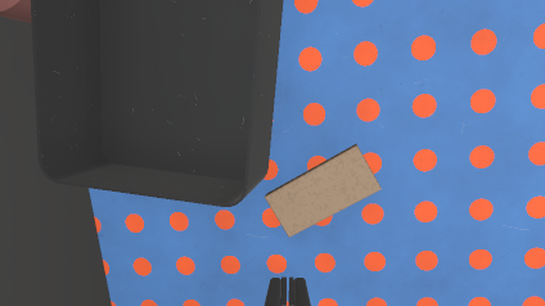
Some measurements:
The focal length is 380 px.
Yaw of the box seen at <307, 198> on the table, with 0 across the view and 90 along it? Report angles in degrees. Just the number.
31
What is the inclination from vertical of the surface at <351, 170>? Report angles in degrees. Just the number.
90
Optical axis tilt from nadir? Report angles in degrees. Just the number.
14
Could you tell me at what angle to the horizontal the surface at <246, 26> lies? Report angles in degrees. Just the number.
0
